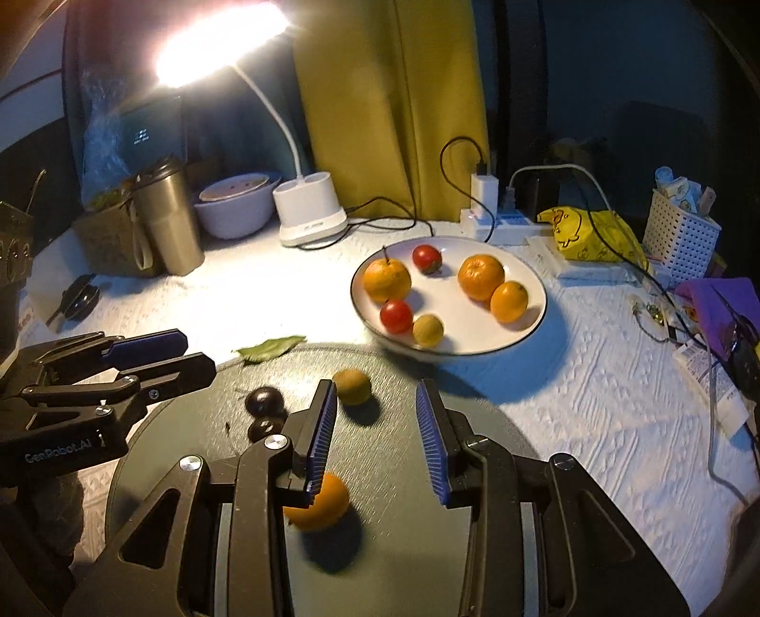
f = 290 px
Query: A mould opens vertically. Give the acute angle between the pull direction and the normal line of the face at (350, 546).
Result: ~1 deg.
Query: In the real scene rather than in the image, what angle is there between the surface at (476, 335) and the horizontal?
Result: ~0 deg.
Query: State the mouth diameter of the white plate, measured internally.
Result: ~170 mm.
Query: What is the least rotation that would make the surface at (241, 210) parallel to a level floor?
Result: ~65 deg.
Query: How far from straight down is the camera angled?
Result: ~51 deg.
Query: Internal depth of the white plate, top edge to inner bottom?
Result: ~24 mm.
